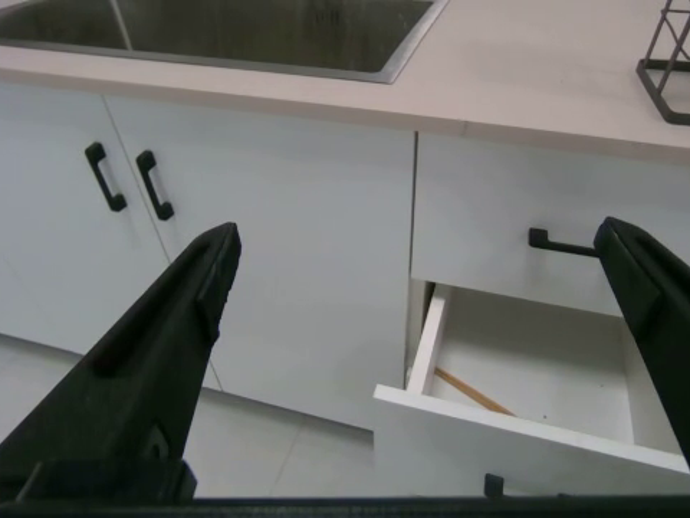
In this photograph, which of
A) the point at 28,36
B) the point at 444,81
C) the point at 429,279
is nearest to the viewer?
the point at 444,81

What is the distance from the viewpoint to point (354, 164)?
52.3 cm

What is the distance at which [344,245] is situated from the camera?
1.977 feet

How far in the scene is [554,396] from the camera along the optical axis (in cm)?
64.8

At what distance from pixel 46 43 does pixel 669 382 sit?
0.80 meters

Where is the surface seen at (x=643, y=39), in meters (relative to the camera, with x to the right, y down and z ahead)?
(0.417, -0.308, 0.619)

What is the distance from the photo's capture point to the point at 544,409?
0.64 meters

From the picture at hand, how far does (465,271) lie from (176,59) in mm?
435

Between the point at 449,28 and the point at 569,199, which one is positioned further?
the point at 449,28

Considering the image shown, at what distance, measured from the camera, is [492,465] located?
486 mm

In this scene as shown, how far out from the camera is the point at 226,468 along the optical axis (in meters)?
0.95

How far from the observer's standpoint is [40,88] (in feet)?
2.00

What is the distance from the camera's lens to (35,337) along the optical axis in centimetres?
107.6

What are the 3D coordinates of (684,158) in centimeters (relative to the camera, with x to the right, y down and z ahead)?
(30.0, -8.9, 38.7)

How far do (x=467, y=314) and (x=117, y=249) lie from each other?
570mm

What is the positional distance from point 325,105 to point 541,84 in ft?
0.79

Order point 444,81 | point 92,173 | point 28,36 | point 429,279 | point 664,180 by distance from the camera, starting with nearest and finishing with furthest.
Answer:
point 664,180
point 444,81
point 429,279
point 92,173
point 28,36

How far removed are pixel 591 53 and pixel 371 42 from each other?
392 millimetres

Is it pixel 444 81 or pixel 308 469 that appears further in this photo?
pixel 308 469

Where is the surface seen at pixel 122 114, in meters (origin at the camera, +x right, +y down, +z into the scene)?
(-0.265, -0.174, 0.590)

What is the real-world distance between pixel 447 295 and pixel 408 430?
0.653 ft

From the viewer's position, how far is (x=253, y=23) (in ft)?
2.96

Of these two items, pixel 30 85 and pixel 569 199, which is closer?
pixel 569 199
